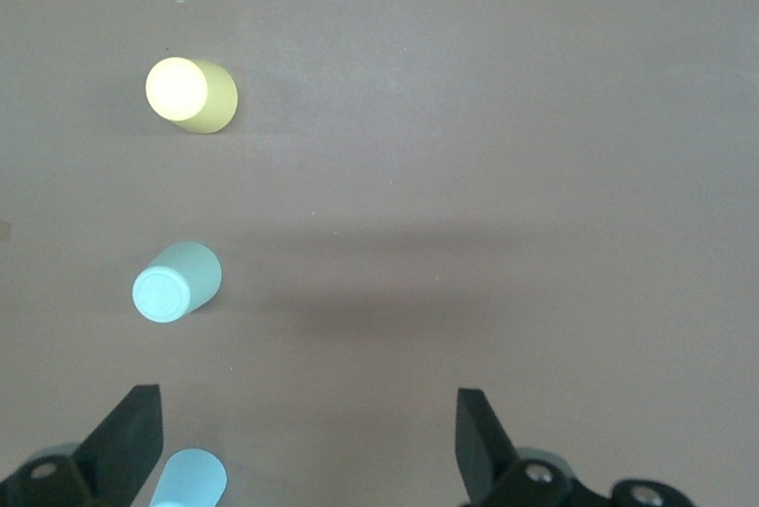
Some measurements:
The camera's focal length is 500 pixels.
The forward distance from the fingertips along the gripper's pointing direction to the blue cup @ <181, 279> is 12.3 inches.
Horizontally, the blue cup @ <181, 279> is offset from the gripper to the left.
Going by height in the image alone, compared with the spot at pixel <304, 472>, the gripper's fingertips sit higher.
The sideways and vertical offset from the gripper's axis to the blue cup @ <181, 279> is 5.7 inches left and 1.4 inches down.
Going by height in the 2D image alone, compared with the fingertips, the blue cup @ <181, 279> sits higher.
